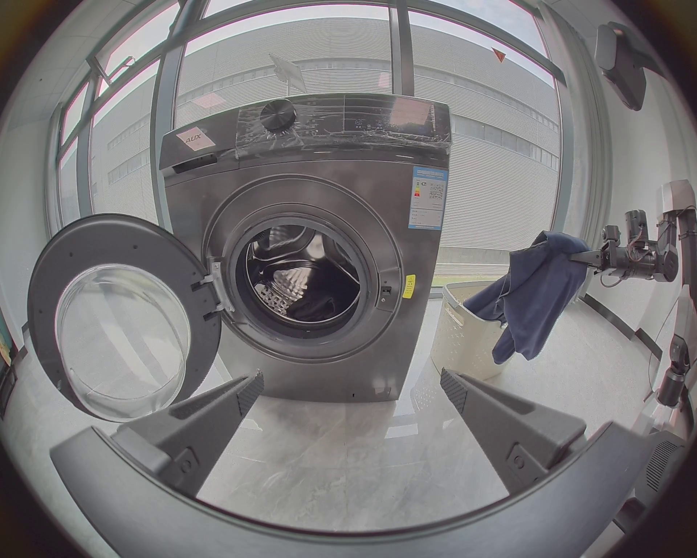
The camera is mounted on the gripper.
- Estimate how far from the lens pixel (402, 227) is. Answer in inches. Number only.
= 12.9
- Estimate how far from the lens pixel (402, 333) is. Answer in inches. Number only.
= 17.2
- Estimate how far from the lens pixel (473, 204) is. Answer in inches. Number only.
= 41.1
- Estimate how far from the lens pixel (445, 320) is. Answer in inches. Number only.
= 25.0
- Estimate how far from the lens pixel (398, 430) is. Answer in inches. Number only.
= 19.5
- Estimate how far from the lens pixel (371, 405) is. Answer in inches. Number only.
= 23.0
